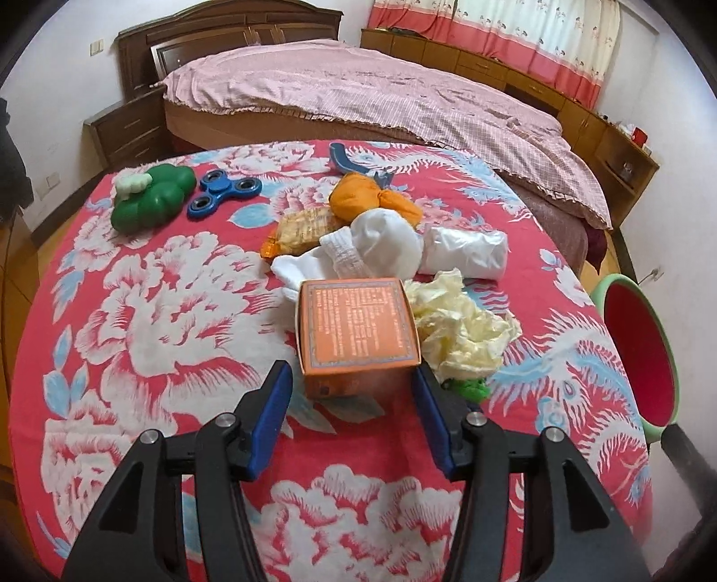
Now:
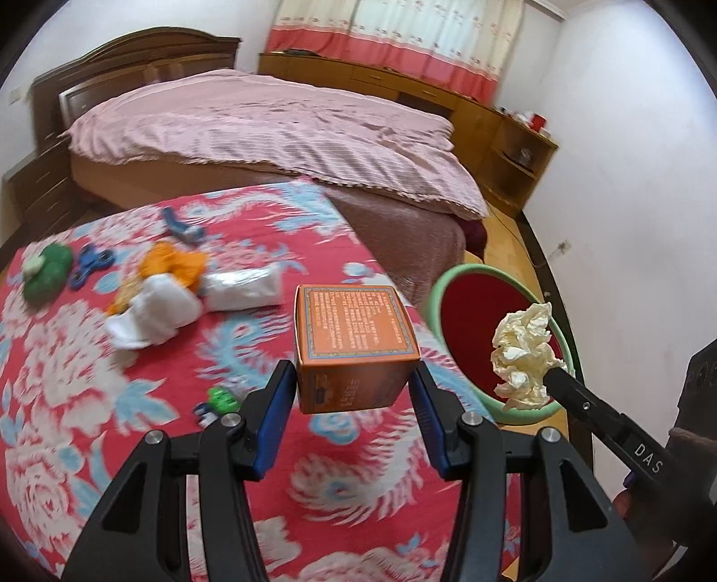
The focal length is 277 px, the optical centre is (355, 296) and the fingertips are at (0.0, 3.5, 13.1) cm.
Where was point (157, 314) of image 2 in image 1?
[374, 261]
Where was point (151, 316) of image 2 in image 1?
[365, 263]
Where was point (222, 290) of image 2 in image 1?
[450, 249]
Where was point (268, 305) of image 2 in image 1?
[488, 278]
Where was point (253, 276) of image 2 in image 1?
[484, 240]
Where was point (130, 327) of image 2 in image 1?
[313, 274]
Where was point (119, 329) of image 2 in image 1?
[296, 275]
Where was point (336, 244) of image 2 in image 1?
[525, 226]
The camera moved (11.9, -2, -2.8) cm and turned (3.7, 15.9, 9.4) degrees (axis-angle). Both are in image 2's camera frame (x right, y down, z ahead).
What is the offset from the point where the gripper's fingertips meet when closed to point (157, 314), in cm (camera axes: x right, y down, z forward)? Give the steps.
Match in image 1: (374, 261)
Lens distortion: too large to triangulate
Depth by eye ≈ 16.8 cm
Right of the camera ≈ -14.8 cm
Down from the camera ≈ 1.3 cm
From the fingertips = (right, down, depth) - fingertips = (-14.8, 1.3, 16.8) - (0.0, 3.5, 13.1) = (-14.8, -2.2, 3.7) cm
Between the fingers? no
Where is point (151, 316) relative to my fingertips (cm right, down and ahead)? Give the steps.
Match in image 1: (365, 263)
Lens distortion: too large to triangulate
Depth by eye ≈ 16.7 cm
Right of the camera ≈ -15.5 cm
Down from the camera ≈ 1.5 cm
From the fingertips = (right, down, depth) - fingertips = (-15.5, 1.5, 16.7) - (0.0, 3.5, 13.1) = (-15.5, -2.0, 3.6) cm
Between the fingers? no
